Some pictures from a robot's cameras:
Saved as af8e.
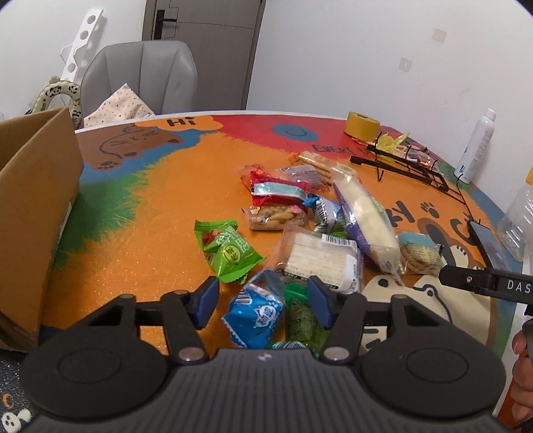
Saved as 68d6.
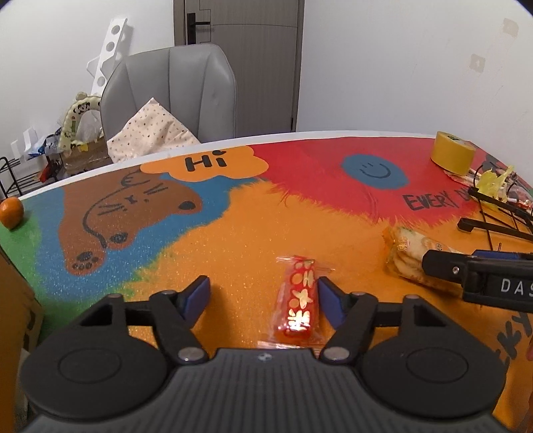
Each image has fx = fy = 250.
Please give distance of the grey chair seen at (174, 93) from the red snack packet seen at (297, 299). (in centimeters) Approximately 82.9 cm
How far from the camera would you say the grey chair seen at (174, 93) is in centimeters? Approximately 72.4 cm
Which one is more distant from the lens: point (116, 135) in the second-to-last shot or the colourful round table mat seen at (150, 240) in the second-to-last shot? Point (116, 135) in the second-to-last shot
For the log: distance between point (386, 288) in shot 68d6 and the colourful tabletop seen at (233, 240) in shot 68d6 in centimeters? Approximately 12.6 cm
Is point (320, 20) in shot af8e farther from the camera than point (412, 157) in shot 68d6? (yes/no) Yes
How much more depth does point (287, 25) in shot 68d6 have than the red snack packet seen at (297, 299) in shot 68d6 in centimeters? Approximately 117.1 cm
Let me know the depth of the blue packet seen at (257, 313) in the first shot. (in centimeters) Approximately 13.1 cm
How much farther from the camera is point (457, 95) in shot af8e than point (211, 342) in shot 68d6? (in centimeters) 40.7 cm
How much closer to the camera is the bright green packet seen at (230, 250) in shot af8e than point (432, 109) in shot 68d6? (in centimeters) 49.4 cm
